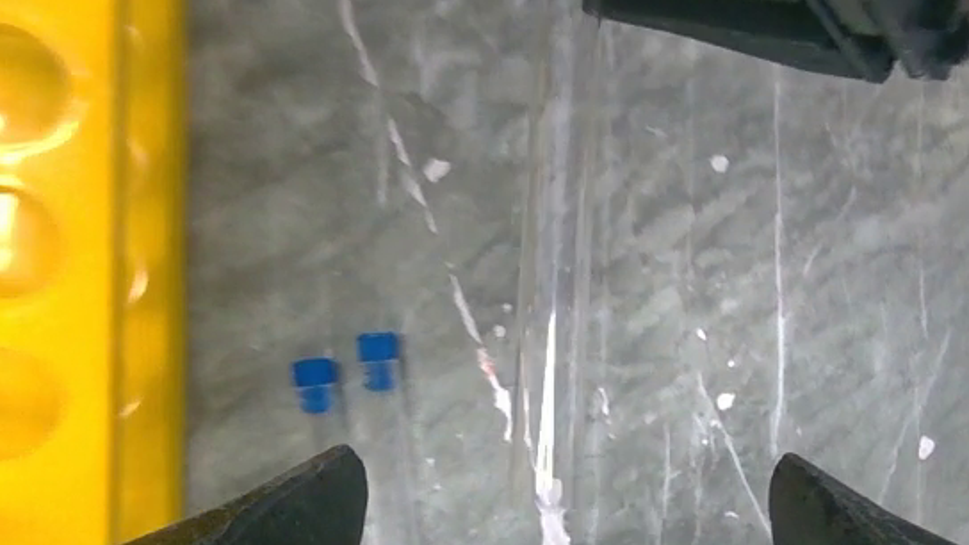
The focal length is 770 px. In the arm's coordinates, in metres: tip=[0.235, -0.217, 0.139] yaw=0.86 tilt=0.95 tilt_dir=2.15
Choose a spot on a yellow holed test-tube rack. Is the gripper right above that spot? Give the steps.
Yellow holed test-tube rack: at (18, 113)
Spot straight below the gripper: (445, 423)
Error right in the picture ≈ -0.102 m
Error up in the picture ≈ 0.068 m
Picture right, in the arm's axes = (cos(yaw), sin(yaw)) = (cos(0.86), sin(0.86)) = (0.652, 0.758)
Picture up, in the arm's axes = (-sin(yaw), cos(yaw)) = (-0.758, 0.652)
Move = error right × picture right + error up × picture up = -0.102 × (0.652, 0.758) + 0.068 × (-0.758, 0.652) = (-0.118, -0.033) m
New position = tip + move = (0.235, -0.217) + (-0.118, -0.033) = (0.117, -0.250) m
Distance to move = √((-0.118)² + (-0.033)²) = 0.123 m
Lined up (within 0.02 m)? 0.123 ≥ 0.02, so no
